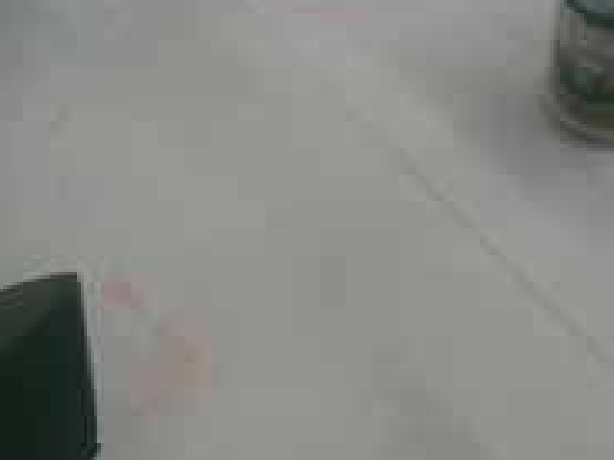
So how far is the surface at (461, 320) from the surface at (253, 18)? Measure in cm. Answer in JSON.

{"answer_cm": 15}

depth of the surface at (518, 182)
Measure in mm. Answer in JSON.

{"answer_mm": 218}

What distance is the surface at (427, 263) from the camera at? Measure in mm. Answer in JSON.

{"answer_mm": 210}

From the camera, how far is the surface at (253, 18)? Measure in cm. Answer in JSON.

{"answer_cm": 28}

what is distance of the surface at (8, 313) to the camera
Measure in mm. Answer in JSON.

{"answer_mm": 79}

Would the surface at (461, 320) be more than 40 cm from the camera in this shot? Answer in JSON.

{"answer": false}

